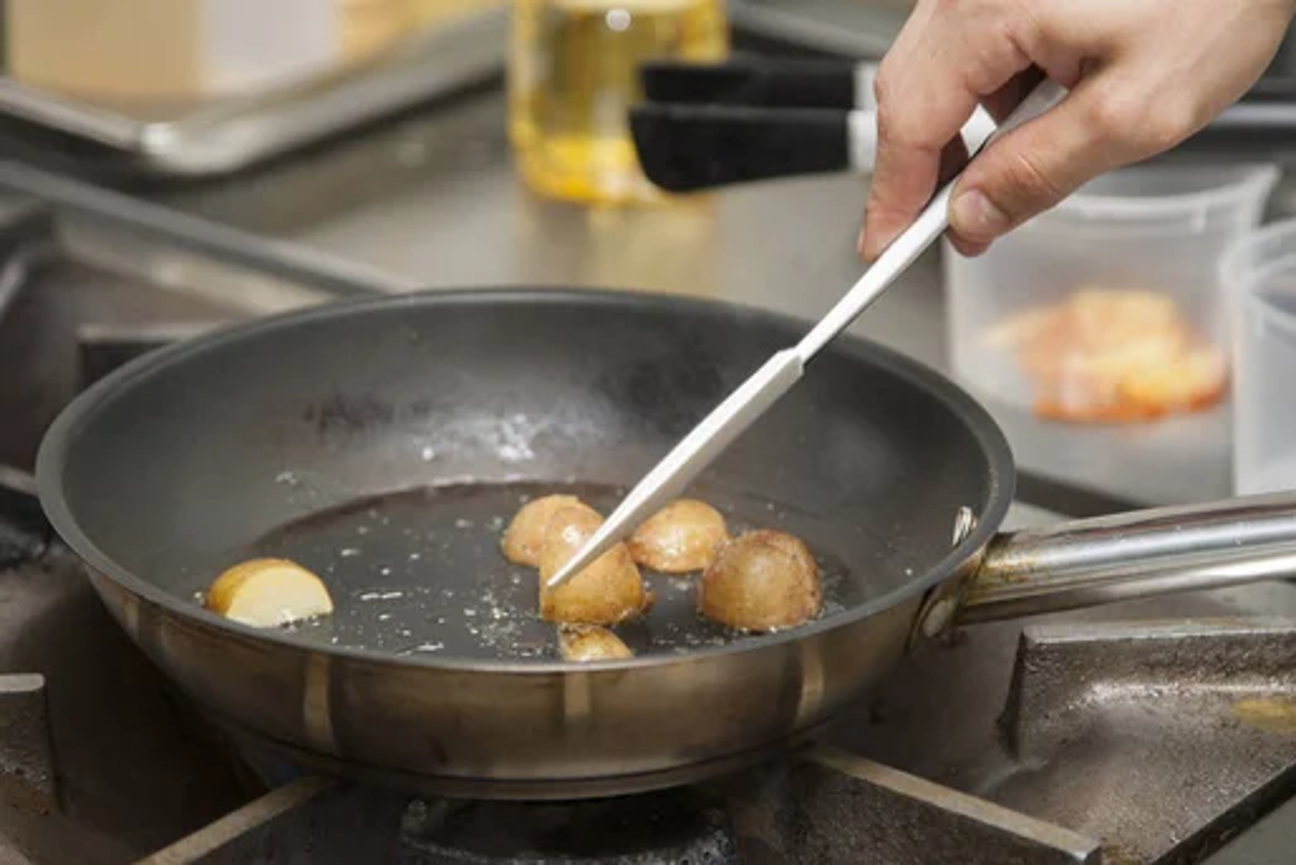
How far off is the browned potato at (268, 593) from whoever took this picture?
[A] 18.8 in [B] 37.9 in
[B] 37.9 in
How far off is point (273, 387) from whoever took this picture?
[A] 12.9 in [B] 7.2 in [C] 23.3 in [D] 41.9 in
[D] 41.9 in
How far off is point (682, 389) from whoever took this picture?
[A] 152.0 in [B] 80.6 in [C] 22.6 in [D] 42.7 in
[D] 42.7 in
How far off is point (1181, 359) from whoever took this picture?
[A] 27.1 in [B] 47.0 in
[B] 47.0 in
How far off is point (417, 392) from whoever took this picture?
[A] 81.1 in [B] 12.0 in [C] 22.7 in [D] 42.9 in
[D] 42.9 in
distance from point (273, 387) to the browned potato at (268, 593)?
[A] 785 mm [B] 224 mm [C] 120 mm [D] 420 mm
[C] 120 mm
